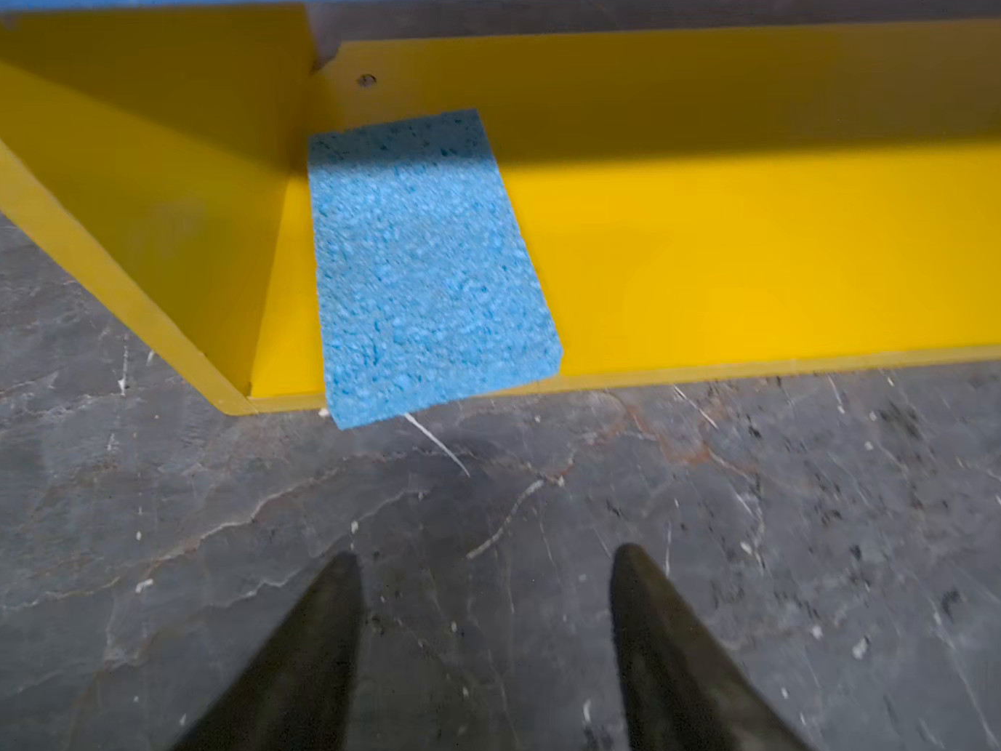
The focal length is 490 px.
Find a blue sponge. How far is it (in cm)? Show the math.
Location: (437, 321)
Endpoints: (317, 285), (520, 234)
Span in the image = sqrt((520 - 317)**2 + (285 - 234)**2) = 209 px
True span ~ 7.5 cm
Depth = focal length * true span / span in the image = 490 * 7.5 / 209 = 17.6 cm
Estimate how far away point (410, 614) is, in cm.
14.3
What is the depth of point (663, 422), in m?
0.174
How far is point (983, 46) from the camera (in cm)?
27.4
